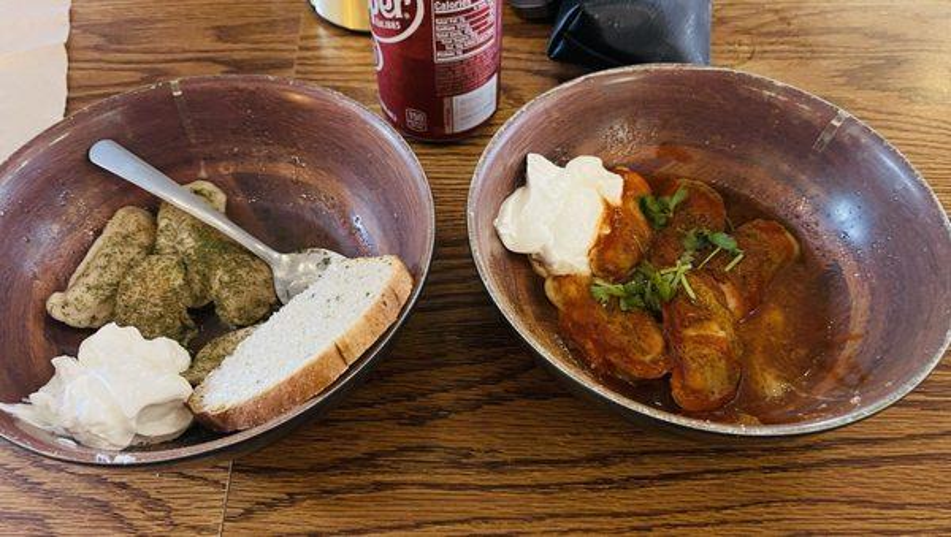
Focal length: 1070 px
The sour cream dollop seen at 558,213 is how far from the camera? (in cm) Format: JSON
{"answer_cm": 48.7}
In this picture, how far from the camera is the slice of bread seen at 305,344? (in cm) Format: JSON
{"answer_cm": 43.8}
How far from the camera would you say the metal spoon seen at 200,209 is? (in cm) Format: JSON
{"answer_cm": 51.1}
How much is the distance from the sour cream dollop seen at 558,213 to the metal spoon seen at 200,209? (in cm) Format: JSON
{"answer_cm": 17.1}
How far does pixel 942,282 lie from the point of view of this shot? (in cm) Format: JSON
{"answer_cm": 45.5}
Is pixel 414,54 less than 100 cm from the camera? Format: JSON
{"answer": true}
More than 20 cm between the camera and pixel 596,219? Format: JSON
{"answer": true}
Camera-to-pixel 433,354 range? (in cm) Format: JSON
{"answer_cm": 48.9}
